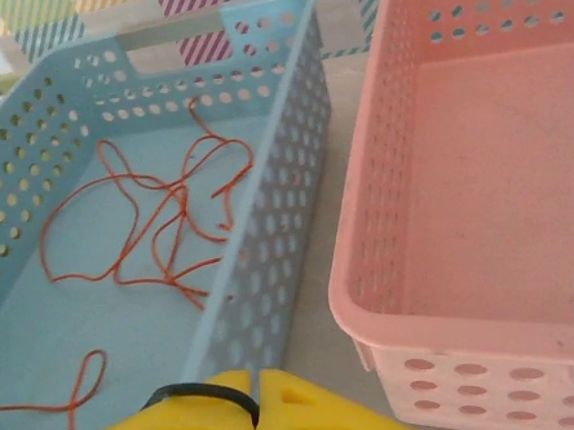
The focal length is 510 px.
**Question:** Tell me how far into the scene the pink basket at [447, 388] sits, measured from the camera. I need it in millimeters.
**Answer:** 166 mm

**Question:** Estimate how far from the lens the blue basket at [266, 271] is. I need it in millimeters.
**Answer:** 210 mm

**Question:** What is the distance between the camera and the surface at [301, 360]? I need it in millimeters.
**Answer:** 231 mm

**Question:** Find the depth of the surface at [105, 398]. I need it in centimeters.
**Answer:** 24.1 cm

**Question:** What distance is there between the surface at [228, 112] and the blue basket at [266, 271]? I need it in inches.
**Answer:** 7.9 in

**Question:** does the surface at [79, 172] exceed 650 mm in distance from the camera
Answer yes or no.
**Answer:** no

